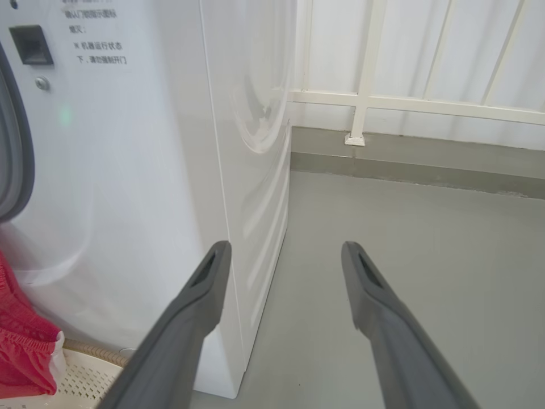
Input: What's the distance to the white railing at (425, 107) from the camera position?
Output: Somewhere near 85.3 centimeters.
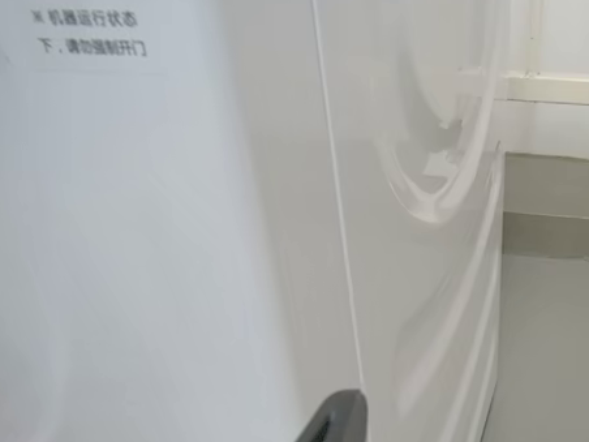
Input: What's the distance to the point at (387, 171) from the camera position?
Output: Somewhere near 26.9 centimeters.
